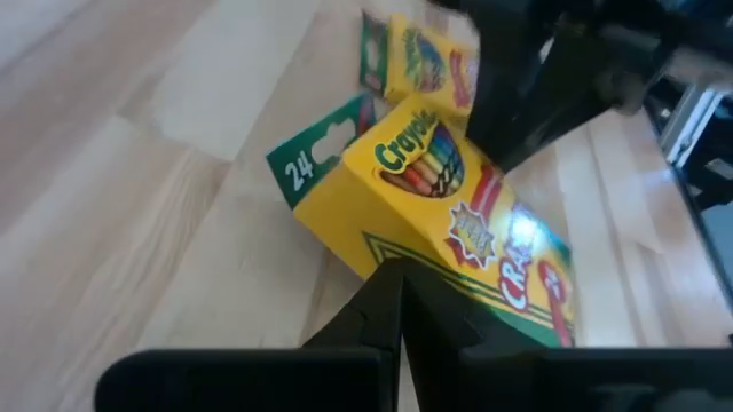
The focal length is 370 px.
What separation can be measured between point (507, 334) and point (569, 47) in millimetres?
113

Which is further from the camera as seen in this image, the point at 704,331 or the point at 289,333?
the point at 704,331

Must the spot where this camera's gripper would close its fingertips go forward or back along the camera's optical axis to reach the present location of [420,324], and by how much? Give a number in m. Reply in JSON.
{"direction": "back", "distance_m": 0.030}

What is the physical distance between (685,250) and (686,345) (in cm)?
8.4

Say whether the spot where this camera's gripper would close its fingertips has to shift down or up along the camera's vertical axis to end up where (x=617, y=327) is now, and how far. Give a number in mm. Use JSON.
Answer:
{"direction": "down", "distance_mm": 40}

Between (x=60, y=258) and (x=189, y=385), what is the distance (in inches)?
3.51

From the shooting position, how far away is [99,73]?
0.419 feet

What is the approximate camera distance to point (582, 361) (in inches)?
1.37

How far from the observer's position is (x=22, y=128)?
10.8 centimetres

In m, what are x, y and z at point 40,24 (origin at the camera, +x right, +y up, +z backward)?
(-0.114, 0.064, -0.127)

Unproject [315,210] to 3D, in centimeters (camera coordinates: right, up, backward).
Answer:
(-1.6, 0.0, -10.8)

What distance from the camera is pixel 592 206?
22.9cm

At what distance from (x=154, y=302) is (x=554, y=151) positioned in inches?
9.36

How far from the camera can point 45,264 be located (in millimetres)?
95

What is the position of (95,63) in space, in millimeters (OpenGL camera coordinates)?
(-96, 52, -129)

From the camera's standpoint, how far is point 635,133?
1.049 ft

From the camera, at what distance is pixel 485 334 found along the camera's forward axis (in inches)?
2.45

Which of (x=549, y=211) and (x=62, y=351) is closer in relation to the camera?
(x=62, y=351)

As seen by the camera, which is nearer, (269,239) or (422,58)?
(269,239)

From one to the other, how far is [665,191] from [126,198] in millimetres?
353

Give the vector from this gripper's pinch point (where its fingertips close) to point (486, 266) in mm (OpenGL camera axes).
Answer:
(26, 2, -3)

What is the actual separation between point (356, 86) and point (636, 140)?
0.265 meters

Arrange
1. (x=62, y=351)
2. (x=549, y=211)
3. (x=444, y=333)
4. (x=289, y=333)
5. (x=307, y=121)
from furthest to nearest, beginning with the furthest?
(x=549, y=211) → (x=307, y=121) → (x=289, y=333) → (x=62, y=351) → (x=444, y=333)

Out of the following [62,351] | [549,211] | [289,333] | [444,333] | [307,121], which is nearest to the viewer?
[444,333]

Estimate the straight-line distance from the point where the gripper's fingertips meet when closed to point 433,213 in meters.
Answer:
0.020

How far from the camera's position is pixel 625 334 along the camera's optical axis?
18.2 centimetres

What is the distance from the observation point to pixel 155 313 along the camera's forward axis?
10.0 cm
